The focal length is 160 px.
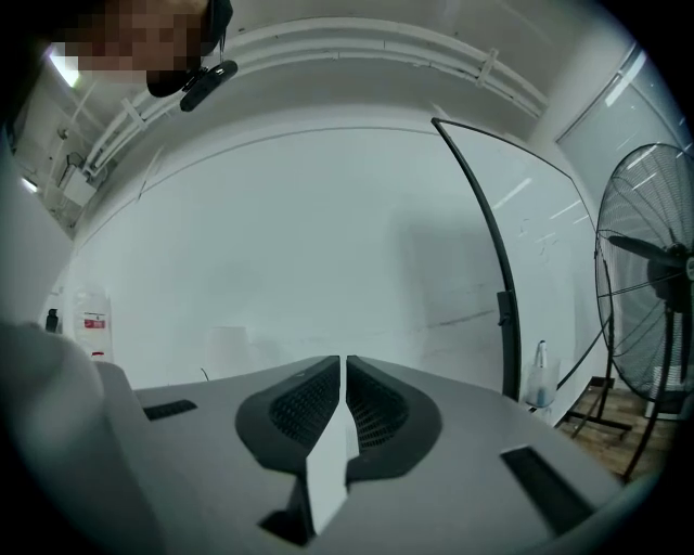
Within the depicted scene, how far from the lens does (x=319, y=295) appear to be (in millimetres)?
553

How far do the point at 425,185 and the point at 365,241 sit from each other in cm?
43.9

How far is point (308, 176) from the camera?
0.687 metres

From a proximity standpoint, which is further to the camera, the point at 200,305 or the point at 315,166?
the point at 315,166

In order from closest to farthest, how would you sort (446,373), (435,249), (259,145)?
(446,373) → (435,249) → (259,145)

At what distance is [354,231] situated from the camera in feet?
2.017

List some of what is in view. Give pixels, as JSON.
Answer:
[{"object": "fan", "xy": [651, 250]}]

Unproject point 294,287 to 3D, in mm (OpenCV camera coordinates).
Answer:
(-181, 43, 558)

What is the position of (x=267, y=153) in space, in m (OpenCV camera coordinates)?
(-0.439, -0.685, 0.738)

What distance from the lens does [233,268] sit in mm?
572

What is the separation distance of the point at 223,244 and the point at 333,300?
1.731 ft

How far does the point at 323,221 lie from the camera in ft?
2.049

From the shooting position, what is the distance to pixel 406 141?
2.540ft

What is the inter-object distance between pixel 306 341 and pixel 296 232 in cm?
40.5

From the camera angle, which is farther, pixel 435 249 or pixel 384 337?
pixel 435 249

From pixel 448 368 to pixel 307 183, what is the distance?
94.8 centimetres

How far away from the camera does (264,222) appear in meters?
0.623

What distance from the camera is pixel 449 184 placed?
0.695 meters
